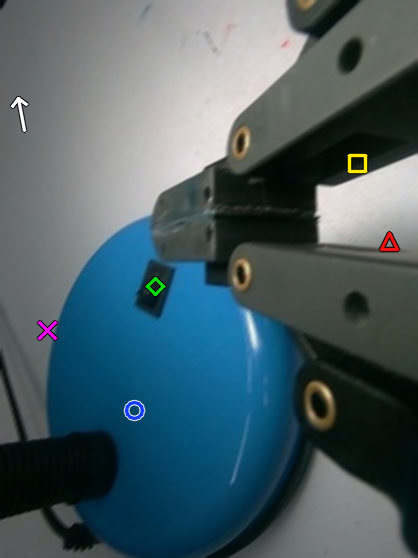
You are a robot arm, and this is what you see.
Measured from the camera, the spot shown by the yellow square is 7.2 centimeters away.
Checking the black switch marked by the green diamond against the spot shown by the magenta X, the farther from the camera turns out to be the spot shown by the magenta X.
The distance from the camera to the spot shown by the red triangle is 12.9 centimeters.
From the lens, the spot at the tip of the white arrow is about 37.1 centimeters away.
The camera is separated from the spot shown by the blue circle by 15.4 centimeters.
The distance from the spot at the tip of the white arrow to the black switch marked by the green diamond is 33.3 centimeters.
